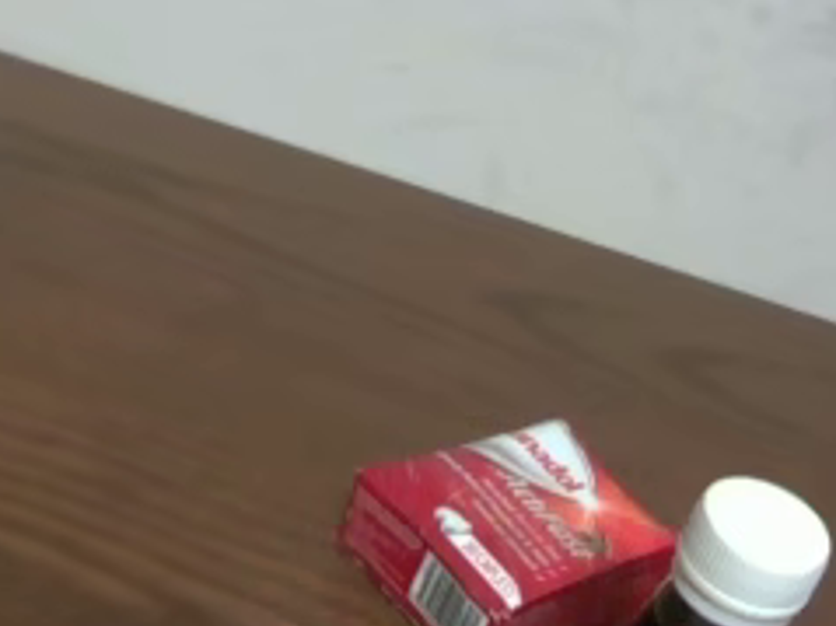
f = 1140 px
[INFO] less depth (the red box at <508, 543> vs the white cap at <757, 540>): The white cap
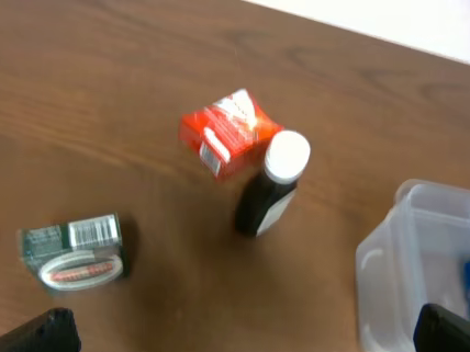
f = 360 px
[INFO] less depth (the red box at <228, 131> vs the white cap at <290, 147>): The white cap
